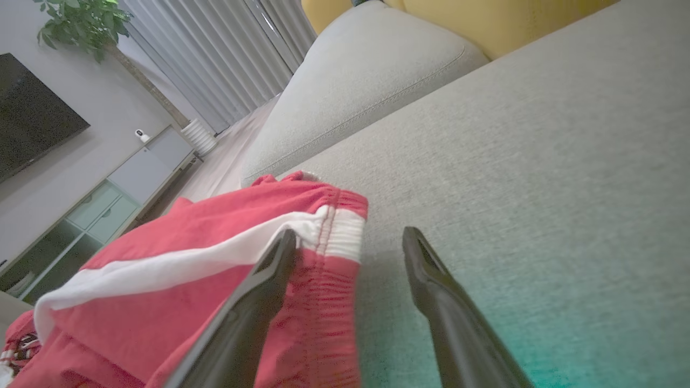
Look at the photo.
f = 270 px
The camera is separated from the garment at pixel (215,253) by 4.3 in.
In camera coordinates, pixel (50,271) has a depth of 62.2 in.
The image puts pixel (158,146) at a depth of 98.8 in.
The depth at pixel (162,320) is 4.4 in.
In camera coordinates, pixel (377,333) has a depth of 4.7 in.
